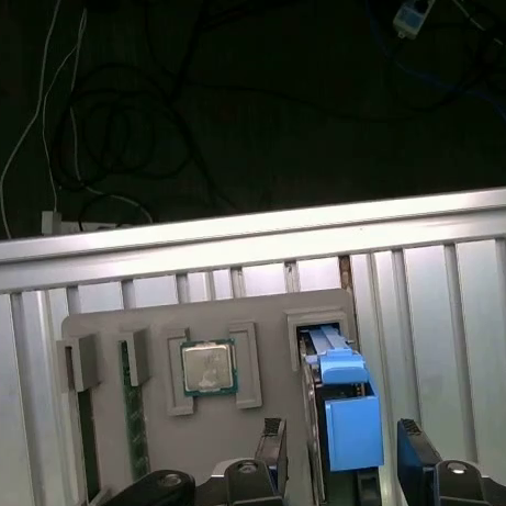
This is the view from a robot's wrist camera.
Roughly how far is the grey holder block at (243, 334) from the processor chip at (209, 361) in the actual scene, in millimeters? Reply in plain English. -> The direct distance between the grey holder block at (243, 334) and the processor chip at (209, 361) works out to 29 mm.
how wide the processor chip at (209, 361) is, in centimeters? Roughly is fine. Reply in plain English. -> The processor chip at (209, 361) measures 3 cm across.
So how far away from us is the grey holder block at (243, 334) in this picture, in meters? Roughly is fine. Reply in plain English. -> The depth of the grey holder block at (243, 334) is 0.30 m.
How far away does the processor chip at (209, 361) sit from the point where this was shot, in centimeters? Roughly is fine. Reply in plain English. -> The distance from the camera to the processor chip at (209, 361) is 30 cm.
